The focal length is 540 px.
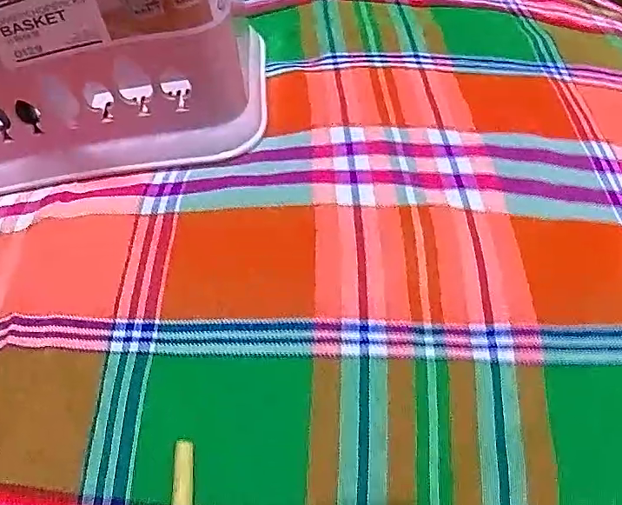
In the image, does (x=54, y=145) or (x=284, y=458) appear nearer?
(x=284, y=458)

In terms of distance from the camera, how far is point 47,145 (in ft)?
0.614

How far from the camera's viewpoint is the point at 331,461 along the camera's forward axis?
12.3cm

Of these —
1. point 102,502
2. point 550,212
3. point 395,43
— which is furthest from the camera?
point 395,43

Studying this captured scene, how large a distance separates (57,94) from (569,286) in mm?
177

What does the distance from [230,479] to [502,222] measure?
11.4 cm

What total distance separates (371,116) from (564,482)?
14.2cm

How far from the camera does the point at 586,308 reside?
146mm

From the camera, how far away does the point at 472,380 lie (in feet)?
0.441

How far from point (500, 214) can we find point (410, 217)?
31 millimetres

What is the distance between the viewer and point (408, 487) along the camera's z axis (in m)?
0.118

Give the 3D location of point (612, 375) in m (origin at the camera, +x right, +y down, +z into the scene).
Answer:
(0.087, 0.027, 0.132)

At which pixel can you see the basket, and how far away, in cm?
(71, 70), 16.2 cm

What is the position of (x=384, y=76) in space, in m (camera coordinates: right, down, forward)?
(0.034, -0.075, 0.218)

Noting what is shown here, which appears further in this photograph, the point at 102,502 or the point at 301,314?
the point at 301,314

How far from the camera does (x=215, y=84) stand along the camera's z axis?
0.582ft

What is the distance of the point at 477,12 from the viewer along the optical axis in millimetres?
248

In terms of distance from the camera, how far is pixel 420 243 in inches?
6.39
